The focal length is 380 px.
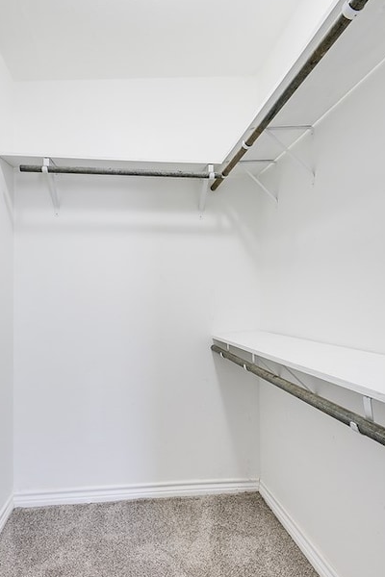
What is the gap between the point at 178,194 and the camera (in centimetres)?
226

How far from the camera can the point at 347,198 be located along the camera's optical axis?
4.73 feet

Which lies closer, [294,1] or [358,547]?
[358,547]

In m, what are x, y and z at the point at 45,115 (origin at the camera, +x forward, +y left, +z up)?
(2.09, 0.82, 0.96)

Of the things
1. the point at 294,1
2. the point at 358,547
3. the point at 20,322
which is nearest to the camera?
the point at 358,547

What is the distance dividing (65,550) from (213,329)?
132 centimetres

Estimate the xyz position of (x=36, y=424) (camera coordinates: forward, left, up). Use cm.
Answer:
(212, 89, -77)

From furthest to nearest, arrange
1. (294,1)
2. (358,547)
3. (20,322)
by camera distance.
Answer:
(20,322)
(294,1)
(358,547)

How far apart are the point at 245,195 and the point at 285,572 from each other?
75.0 inches

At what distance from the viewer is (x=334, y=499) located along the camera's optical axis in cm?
152

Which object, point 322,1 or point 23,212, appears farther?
point 23,212

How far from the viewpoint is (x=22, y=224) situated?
2121mm

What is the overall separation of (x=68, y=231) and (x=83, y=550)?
1.61 meters

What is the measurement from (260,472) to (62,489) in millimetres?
1165

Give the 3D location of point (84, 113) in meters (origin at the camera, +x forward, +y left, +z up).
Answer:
(2.13, 0.61, 0.99)

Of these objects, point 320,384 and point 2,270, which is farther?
point 2,270

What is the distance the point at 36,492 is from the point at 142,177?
74.2 inches

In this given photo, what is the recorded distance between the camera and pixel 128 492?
2.18 m

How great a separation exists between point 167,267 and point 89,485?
4.39 ft

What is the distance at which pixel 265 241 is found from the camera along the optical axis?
2277mm

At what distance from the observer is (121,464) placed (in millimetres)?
2192

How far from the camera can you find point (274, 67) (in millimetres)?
1917

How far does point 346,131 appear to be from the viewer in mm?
1443
